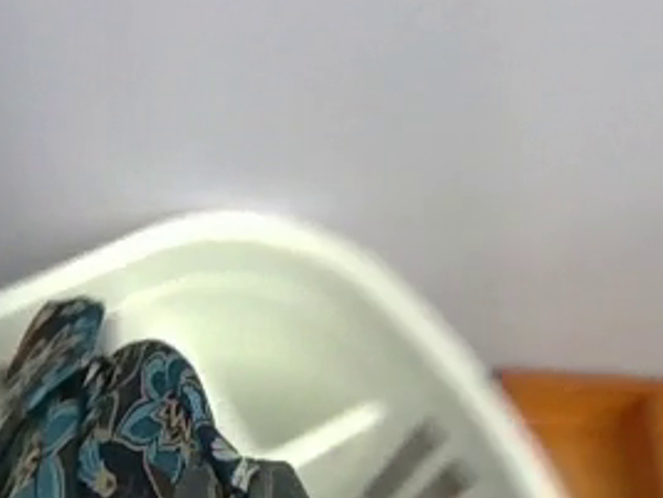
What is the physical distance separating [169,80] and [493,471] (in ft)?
0.628

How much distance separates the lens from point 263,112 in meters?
0.368

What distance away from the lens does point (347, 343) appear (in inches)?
16.96

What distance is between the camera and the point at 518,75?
355 millimetres

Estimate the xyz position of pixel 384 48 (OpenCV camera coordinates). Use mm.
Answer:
(18, -68, 343)

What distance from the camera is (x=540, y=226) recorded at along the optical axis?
0.436m

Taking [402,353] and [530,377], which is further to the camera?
[530,377]

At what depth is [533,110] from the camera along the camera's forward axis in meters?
0.371

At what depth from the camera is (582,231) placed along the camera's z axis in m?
0.440

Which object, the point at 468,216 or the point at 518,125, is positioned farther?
the point at 468,216

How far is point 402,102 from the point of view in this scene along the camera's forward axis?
0.366 meters

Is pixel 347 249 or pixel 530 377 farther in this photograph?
pixel 530 377

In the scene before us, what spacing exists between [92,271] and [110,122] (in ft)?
0.207

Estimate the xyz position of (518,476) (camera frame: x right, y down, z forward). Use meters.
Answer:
(0.070, 0.086, 0.366)

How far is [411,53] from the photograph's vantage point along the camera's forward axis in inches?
13.56

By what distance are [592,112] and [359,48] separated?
0.093 m

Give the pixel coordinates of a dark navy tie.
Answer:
(87, 469)

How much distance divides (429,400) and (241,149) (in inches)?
5.02
